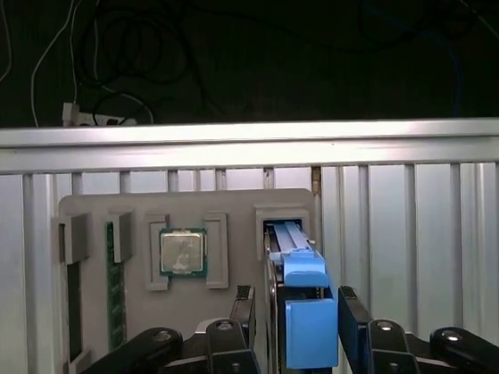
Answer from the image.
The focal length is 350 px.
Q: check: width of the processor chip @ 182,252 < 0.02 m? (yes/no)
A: No
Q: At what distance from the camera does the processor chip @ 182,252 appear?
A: About 27.1 cm
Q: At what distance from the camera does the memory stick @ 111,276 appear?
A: About 25.9 cm
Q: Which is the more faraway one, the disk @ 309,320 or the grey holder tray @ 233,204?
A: The grey holder tray
